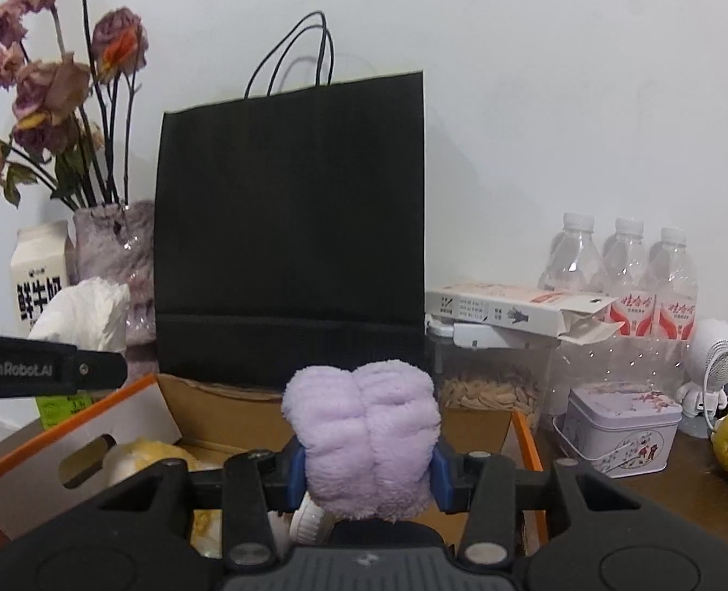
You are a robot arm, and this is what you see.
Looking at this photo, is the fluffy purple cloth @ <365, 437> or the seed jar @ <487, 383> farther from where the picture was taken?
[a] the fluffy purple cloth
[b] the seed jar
b
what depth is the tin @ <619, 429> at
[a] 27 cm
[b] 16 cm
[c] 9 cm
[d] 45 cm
a
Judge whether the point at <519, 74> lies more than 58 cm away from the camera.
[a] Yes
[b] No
b
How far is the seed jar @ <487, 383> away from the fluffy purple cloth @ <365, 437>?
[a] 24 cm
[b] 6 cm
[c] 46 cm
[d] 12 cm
a
